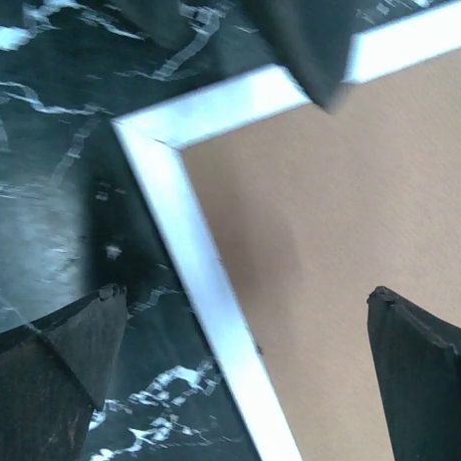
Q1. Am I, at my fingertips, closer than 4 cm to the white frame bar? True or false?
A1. false

